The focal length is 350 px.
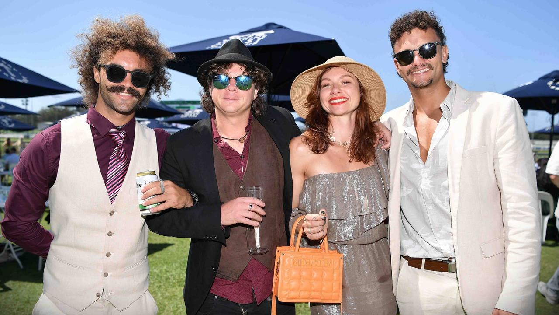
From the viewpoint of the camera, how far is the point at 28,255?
22.4 ft

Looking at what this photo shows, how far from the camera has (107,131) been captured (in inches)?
93.1

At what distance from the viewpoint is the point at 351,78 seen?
281 centimetres

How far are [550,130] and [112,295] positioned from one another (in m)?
21.4

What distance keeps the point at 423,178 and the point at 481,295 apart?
806mm

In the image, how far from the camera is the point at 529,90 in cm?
938

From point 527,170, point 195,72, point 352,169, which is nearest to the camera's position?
point 527,170

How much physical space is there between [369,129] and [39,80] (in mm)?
7805

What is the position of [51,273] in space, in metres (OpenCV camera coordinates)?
(-1.44, 0.73, 2.23)

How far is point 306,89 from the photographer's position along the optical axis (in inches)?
122

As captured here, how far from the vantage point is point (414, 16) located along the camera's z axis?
2.61 metres

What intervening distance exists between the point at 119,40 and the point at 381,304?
2613mm

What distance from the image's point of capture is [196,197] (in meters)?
2.57

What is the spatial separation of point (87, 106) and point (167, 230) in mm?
1268

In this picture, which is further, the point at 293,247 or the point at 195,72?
the point at 195,72

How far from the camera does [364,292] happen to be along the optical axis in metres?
2.42

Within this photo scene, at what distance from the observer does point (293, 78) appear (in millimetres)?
7961

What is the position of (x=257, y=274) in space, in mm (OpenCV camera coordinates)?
(-154, 820, 2477)

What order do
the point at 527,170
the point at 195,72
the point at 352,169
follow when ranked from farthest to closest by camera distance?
the point at 195,72 → the point at 352,169 → the point at 527,170

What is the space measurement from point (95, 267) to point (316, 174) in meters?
1.57

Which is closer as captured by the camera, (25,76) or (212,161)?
(212,161)

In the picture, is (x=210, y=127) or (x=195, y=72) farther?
(x=195, y=72)

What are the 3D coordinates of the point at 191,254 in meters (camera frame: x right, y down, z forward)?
(-0.65, 0.72, 2.62)
